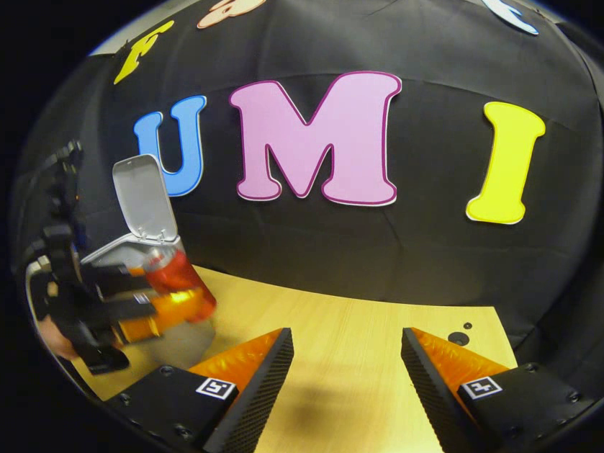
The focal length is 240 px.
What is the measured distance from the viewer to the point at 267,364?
96mm

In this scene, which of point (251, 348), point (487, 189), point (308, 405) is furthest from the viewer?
point (487, 189)

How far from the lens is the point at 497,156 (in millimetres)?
315

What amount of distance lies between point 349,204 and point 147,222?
18.01 inches

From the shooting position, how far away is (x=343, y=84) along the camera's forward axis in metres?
0.365

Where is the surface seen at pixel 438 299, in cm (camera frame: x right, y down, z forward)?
(37.1, 23.0, 52.7)

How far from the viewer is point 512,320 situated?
456 mm

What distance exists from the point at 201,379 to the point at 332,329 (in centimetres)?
50.8

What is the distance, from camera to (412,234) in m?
0.463

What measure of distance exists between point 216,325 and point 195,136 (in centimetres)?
56.4

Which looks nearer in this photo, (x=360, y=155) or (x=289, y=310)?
(x=360, y=155)

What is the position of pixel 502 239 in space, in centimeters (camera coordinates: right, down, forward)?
(45.8, 2.9, 38.3)

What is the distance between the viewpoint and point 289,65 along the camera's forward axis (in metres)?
0.378

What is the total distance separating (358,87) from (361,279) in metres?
0.516

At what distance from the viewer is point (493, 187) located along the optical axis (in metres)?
0.346

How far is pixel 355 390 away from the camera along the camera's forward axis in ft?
1.084

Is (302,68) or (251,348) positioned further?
(302,68)

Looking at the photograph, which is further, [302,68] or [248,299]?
[248,299]

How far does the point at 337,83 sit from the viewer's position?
36.7 cm

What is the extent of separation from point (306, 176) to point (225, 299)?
0.482 meters

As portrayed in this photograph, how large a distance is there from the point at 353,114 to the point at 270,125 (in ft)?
0.572

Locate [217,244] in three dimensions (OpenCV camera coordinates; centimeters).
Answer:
(-26.5, 6.0, 67.9)

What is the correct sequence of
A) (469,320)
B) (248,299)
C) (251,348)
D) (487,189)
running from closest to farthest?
(251,348) < (487,189) < (469,320) < (248,299)
